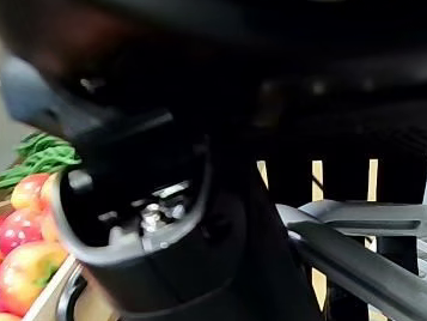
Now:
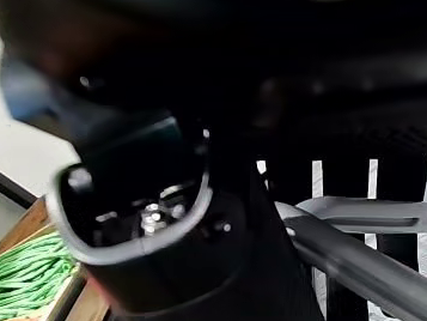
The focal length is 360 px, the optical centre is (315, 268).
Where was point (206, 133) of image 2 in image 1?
on the gripper
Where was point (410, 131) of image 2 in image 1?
on the gripper
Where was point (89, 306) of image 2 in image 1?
hidden
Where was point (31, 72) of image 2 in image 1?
on the gripper
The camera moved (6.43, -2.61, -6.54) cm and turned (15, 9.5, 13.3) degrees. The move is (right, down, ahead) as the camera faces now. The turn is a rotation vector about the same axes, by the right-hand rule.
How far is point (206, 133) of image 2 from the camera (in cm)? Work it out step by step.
In image 1: it moves with the camera, so can't triangulate
Depth by eye: about 5.3 cm
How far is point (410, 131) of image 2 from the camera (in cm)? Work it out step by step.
In image 1: it moves with the camera, so can't triangulate
Depth by eye: about 5.9 cm
